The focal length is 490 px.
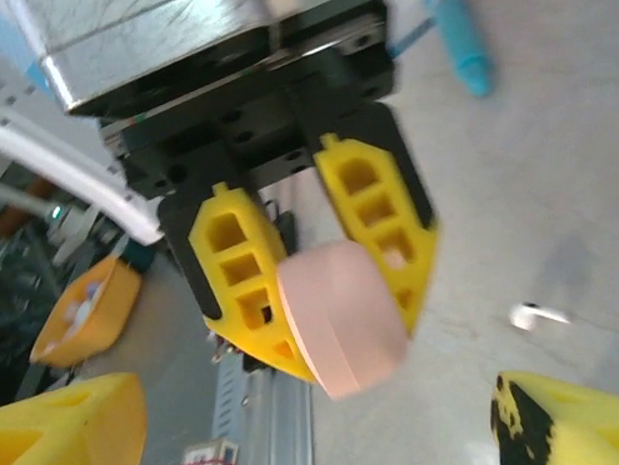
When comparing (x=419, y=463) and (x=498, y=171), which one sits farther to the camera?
(x=498, y=171)

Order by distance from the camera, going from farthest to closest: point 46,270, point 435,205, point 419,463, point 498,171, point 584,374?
point 46,270
point 435,205
point 498,171
point 419,463
point 584,374

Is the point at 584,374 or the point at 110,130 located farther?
the point at 584,374

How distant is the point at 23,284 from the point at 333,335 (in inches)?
142.56

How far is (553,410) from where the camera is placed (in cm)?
7.4

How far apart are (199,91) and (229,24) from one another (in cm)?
6.3

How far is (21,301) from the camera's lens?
3.183 m

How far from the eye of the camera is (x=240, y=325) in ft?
0.469

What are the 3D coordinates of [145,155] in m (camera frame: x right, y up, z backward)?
(-0.048, 0.023, -0.142)

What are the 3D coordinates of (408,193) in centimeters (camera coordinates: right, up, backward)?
(2.8, 1.1, -13.9)

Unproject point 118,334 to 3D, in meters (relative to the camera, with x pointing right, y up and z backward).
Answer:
(-0.309, -0.164, -0.799)

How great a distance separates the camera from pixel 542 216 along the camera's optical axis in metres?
0.342

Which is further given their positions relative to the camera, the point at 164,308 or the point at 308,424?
the point at 164,308

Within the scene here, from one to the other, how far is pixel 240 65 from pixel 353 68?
5.1 cm

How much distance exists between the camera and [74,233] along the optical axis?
1.340 m

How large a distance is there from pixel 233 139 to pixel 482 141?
327 millimetres

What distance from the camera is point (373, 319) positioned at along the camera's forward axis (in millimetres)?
121

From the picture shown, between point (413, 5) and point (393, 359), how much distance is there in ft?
2.093

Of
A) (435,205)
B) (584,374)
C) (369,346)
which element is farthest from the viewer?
(435,205)

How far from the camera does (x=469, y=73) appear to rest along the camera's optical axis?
458mm

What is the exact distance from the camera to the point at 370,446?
0.343 metres

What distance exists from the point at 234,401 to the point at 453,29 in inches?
17.33

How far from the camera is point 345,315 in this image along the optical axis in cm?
12.1
